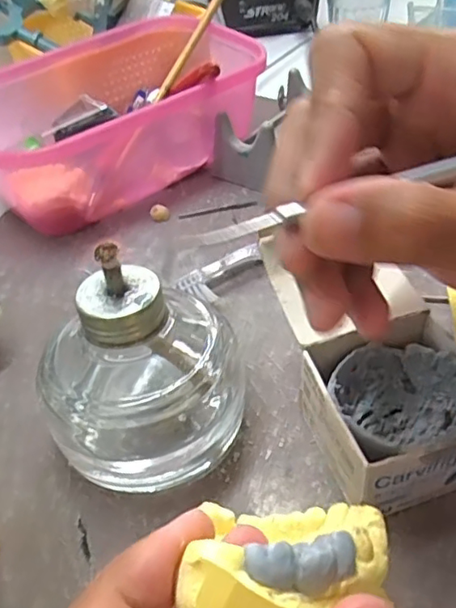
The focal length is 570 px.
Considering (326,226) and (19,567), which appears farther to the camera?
(19,567)

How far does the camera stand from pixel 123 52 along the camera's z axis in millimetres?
420

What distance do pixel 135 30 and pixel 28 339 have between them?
25.4 centimetres

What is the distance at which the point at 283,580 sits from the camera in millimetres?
112

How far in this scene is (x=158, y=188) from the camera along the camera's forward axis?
1.234ft

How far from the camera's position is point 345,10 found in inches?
20.78

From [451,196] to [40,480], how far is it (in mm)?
177

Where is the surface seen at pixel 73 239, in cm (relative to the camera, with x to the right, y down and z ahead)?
(-9.0, -3.8, 34.2)

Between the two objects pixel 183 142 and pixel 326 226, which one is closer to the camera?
pixel 326 226

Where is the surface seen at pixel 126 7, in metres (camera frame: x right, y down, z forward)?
(-0.081, -0.237, 0.465)

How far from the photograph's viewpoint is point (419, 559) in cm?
18.3

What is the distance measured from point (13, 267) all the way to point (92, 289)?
0.155 m

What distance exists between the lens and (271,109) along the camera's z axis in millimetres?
484

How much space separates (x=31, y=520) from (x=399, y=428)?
13.7 cm

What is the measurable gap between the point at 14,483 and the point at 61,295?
0.110m

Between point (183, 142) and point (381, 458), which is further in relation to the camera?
point (183, 142)

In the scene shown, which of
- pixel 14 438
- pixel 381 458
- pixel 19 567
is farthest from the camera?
pixel 14 438

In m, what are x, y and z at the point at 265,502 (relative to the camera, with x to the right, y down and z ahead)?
(0.013, 0.071, 0.204)

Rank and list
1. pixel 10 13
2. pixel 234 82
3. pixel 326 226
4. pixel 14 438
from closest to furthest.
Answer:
pixel 326 226 < pixel 14 438 < pixel 234 82 < pixel 10 13

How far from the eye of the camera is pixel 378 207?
0.448 feet

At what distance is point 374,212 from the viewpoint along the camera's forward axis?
137 mm

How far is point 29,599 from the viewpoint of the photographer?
187 millimetres

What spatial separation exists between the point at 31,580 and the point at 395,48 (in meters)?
0.197
